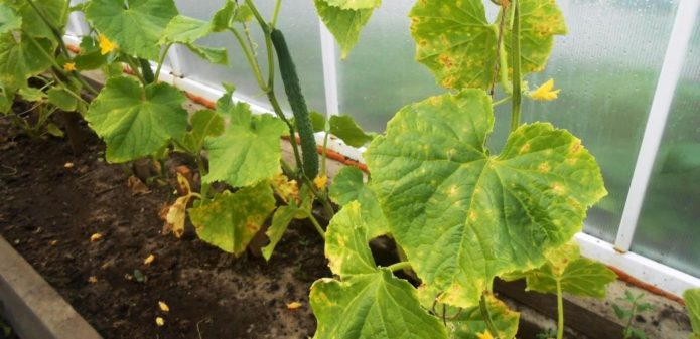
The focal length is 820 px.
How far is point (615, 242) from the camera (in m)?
1.326
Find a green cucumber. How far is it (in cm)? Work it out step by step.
Pixel: (296, 104)
Edges: (276, 29), (314, 176)
Size in pixels = √((314 − 276)² + (176 − 29)²) = 152 px
Real size ≈ 22.3 cm
Distance = focal length × real size / size in pixels = 820 × 22.3 / 152 = 120.3 cm
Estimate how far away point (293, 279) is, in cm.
142.5
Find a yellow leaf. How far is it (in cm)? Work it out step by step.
Pixel: (177, 216)
Edges: (175, 236), (181, 196)
Size in pixels = √((181 − 175)² + (236 − 196)²) = 40 px
Real size ≈ 6.8 cm
Distance = focal length × real size / size in pixels = 820 × 6.8 / 40 = 139.4 cm
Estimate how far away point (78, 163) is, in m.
1.780
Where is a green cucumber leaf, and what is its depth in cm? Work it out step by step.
Pixel: (477, 192)
Edges: (371, 172), (584, 210)
Size in pixels = √((584 − 371)² + (210 − 172)²) = 216 px
Real size ≈ 21.0 cm
Distance = focal length × real size / size in pixels = 820 × 21.0 / 216 = 79.7 cm
